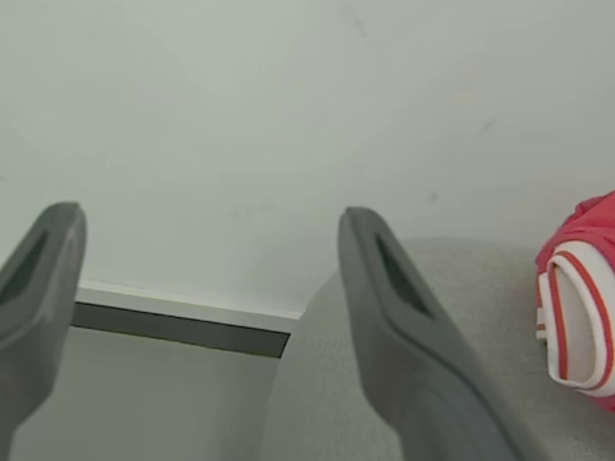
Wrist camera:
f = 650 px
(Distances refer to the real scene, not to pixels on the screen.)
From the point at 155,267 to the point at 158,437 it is 19.3 cm.
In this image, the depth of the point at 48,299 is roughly 8.5 cm.
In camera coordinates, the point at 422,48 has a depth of 64.7 cm.
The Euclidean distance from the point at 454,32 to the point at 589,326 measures 41.5 cm.
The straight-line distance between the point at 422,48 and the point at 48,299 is 61.1 cm.
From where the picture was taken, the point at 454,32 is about 64.0 cm away.
